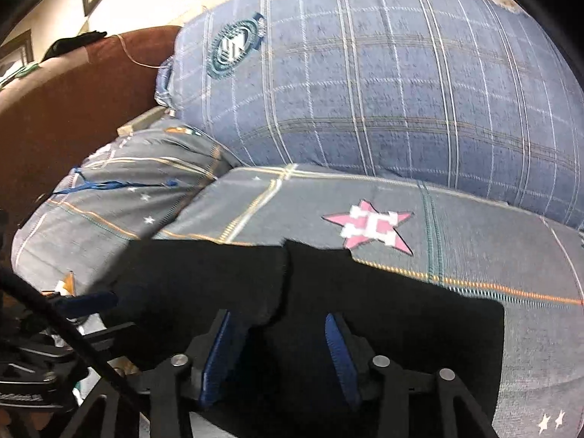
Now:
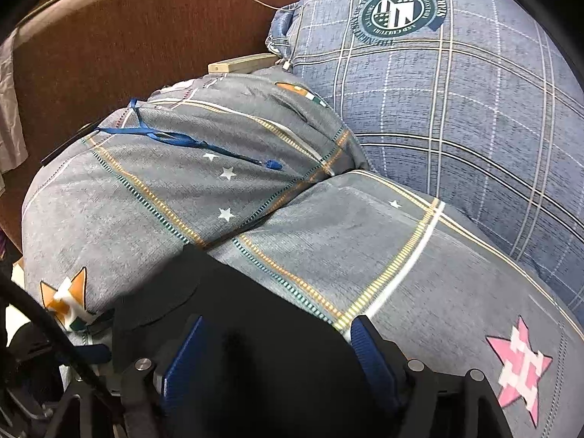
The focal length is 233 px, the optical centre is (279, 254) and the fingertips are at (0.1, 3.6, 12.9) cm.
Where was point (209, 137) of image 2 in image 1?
[129, 178]
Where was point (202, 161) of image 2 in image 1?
[128, 193]
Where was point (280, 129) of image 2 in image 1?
[172, 160]
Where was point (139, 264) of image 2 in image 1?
[105, 259]
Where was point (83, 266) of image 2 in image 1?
[70, 271]
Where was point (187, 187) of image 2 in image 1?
[123, 210]
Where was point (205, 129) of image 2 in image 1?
[126, 174]
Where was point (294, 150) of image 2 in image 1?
[184, 171]
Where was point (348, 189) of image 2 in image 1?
[225, 182]
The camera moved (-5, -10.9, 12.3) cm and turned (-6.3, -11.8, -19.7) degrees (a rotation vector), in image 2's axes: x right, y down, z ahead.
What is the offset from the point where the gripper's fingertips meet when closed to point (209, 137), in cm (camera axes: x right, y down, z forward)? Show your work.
Same point in image 1: (129, 178)
Lens distortion: too large to triangulate
Estimated depth ≈ 23.8 cm
Right of the camera ≈ -8.1 cm
Down from the camera ≈ -13.6 cm
From the fingertips = (right, down, depth) - fingertips = (-8.1, -13.6, 23.8) - (0.1, 3.6, 12.9) = (-8.2, -17.2, 10.9) cm
Between the fingers? no
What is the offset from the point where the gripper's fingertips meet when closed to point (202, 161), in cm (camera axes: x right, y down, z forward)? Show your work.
Same point in image 1: (128, 193)
Lens distortion: too large to triangulate
Estimated depth ≈ 22.8 cm
Right of the camera ≈ -8.4 cm
Down from the camera ≈ -10.1 cm
From the fingertips = (right, down, depth) - fingertips = (-8.4, -10.1, 22.8) - (0.1, 3.6, 12.9) = (-8.5, -13.7, 9.9) cm
Between the fingers? no
